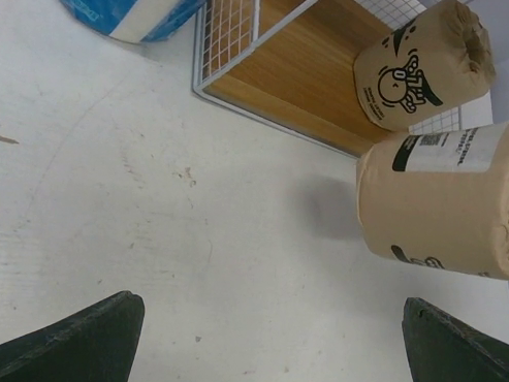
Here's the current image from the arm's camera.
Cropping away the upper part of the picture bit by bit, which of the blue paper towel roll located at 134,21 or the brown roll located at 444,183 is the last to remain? the brown roll
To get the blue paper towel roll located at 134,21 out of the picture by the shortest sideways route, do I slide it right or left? left
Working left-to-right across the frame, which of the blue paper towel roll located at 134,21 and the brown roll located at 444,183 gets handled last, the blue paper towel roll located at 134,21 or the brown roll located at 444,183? the brown roll
